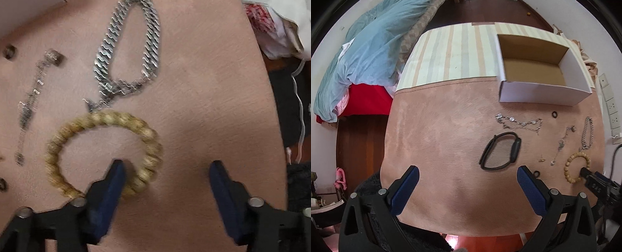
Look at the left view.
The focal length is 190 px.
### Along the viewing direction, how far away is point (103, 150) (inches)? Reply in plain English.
The range from the camera to point (103, 150) is 5.1 in.

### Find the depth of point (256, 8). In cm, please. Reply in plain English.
The z-distance from the camera to point (256, 8) is 38.3 cm.

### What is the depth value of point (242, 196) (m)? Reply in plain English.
Point (242, 196) sits 0.082 m from the camera.

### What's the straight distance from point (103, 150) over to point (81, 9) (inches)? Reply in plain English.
Measured in 3D, the distance from point (103, 150) to point (81, 9) is 4.4 in.

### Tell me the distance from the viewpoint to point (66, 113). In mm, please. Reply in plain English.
The range from the camera to point (66, 113) is 131 mm.

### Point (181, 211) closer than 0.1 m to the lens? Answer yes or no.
No.

